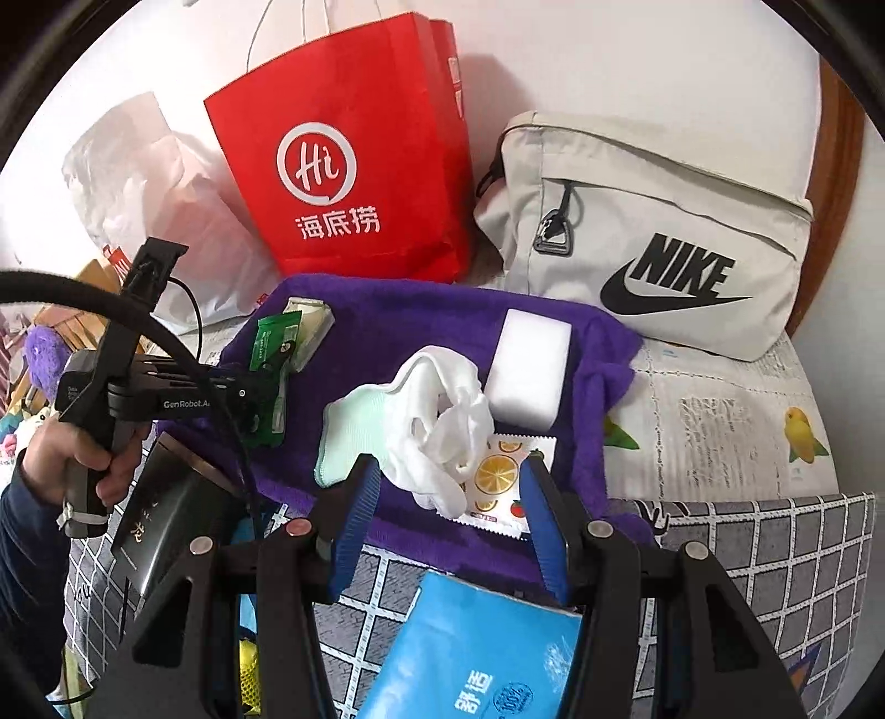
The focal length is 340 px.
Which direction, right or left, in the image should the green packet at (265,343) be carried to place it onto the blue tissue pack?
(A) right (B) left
A
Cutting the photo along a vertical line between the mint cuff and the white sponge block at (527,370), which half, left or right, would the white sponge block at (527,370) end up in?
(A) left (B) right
B
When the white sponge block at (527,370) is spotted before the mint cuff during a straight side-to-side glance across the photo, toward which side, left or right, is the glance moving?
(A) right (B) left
B
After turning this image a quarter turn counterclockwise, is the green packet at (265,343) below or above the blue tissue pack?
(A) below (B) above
A
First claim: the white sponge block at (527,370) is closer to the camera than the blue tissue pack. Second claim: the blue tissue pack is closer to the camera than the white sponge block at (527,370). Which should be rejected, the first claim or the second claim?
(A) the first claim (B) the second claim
A
